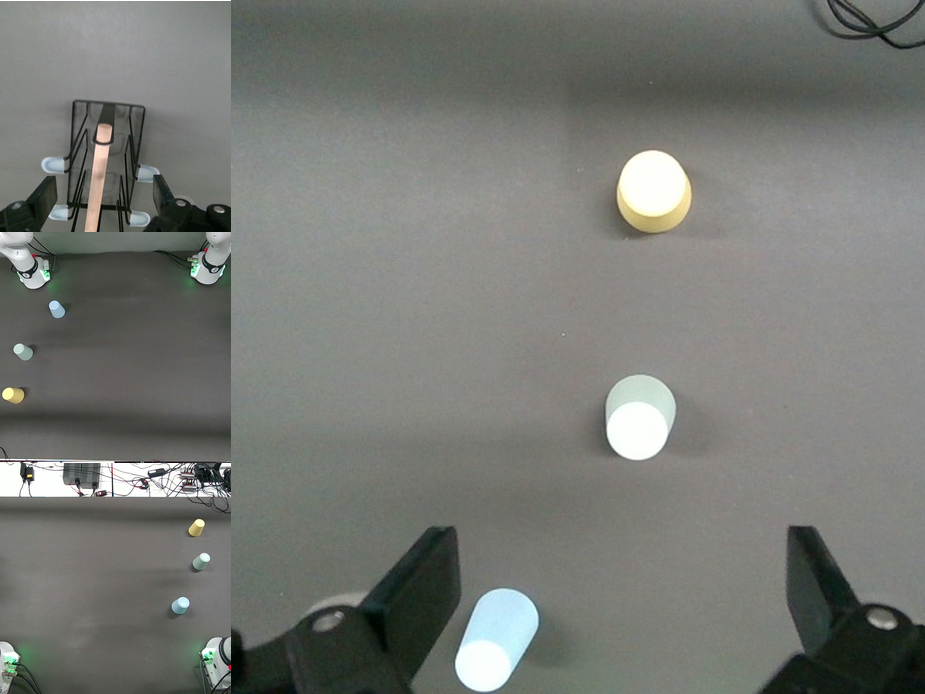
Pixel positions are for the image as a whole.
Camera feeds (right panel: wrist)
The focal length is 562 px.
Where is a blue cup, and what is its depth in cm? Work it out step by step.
Position in the image: (495, 642)
Edge pixels: (467, 626), (524, 654)
Span in the image = sqrt((524 - 467)^2 + (654 - 626)^2) = 64 px
Actual span ≈ 6.7 cm
Distance = focal length * actual span / span in the image = 562 * 6.7 / 64 = 58.8 cm
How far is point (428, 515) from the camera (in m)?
0.62
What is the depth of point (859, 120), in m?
0.56
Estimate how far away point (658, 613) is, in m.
0.64
